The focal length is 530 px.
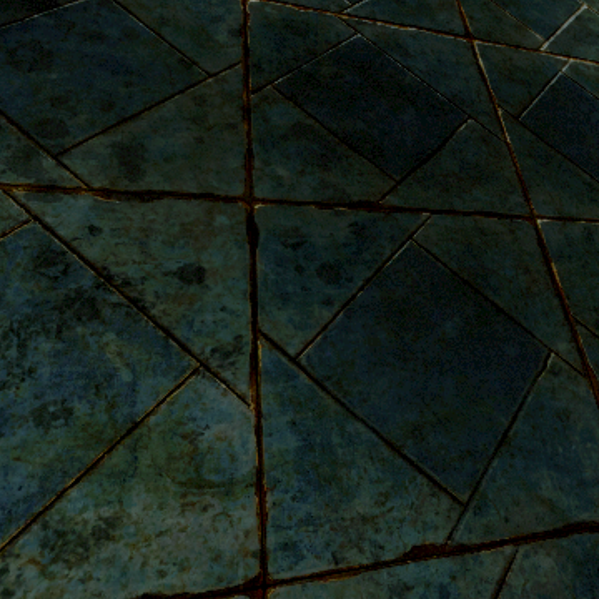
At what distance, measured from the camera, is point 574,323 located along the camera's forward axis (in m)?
2.21

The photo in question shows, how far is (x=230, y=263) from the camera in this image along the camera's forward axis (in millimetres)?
2078

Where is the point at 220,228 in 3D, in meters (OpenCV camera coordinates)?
(-0.29, -0.28, 2.14)

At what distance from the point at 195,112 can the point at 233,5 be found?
823mm

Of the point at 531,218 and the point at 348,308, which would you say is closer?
the point at 348,308

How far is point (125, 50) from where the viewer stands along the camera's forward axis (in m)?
2.49

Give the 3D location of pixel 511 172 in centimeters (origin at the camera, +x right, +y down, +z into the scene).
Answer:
(110, -66, 259)

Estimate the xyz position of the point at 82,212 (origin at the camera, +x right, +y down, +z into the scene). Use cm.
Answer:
(-77, -33, 208)

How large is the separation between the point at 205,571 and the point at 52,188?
1415 mm

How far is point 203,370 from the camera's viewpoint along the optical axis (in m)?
1.88

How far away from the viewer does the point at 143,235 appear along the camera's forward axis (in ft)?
6.81

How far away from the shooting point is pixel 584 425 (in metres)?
2.00

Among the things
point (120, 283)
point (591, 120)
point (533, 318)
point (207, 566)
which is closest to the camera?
point (207, 566)

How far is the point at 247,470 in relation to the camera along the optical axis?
176 centimetres

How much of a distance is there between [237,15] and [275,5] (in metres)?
0.25

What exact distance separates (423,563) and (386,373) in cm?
62

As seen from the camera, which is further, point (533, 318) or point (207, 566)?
point (533, 318)

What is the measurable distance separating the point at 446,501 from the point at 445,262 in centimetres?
97

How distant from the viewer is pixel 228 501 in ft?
5.60

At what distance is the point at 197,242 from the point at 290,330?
1.62 feet

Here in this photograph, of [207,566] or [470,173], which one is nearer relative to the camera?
[207,566]

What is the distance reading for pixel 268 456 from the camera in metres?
1.78

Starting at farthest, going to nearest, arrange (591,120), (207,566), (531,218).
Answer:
(591,120) > (531,218) > (207,566)
